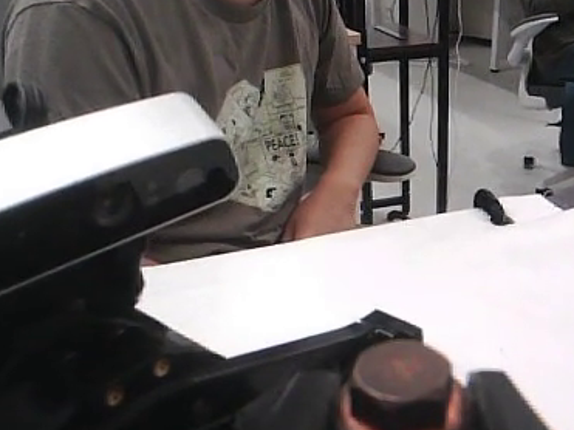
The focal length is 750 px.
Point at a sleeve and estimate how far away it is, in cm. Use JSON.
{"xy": [67, 51], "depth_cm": 66.9}
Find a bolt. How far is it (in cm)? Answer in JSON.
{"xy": [401, 384], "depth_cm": 11.0}
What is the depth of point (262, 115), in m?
0.826
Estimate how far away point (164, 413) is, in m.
0.180
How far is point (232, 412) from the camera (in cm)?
19.4
